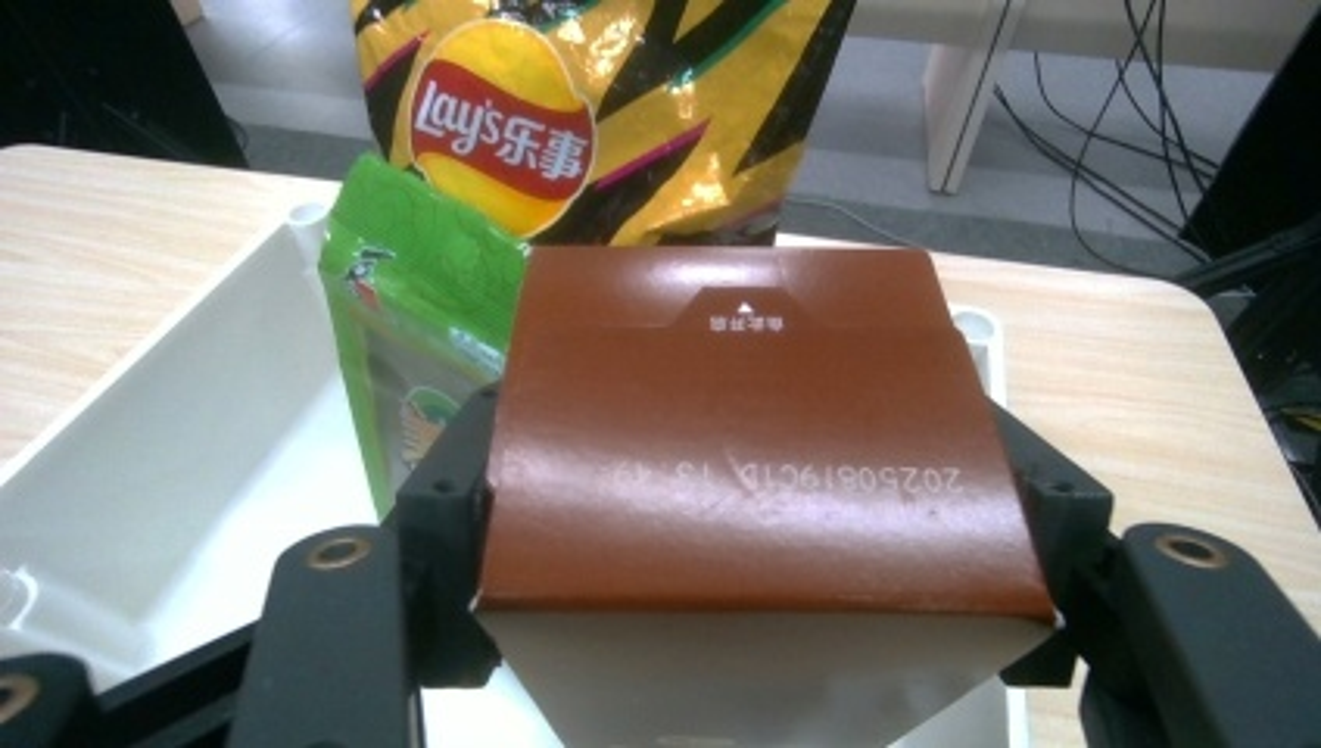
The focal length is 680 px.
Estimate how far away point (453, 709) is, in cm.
23.1
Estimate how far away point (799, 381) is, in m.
0.077
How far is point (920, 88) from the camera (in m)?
1.904
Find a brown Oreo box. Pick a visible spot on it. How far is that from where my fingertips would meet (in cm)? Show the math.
Where the fingertips would meet: at (713, 414), depth ≈ 11.2 cm
Brown Oreo box: at (764, 584), depth ≈ 6.2 cm
Ahead = object depth - fingertip depth = 6.2 - 11.2 = -5.0 cm
Right of the fingertips ≈ 0.1 cm
Down from the fingertips ≈ 1.3 cm
Straight-line distance = √(ahead² + right² + down²) = √((-5.0)² + 0.1² + 1.3²) = 5.2 cm
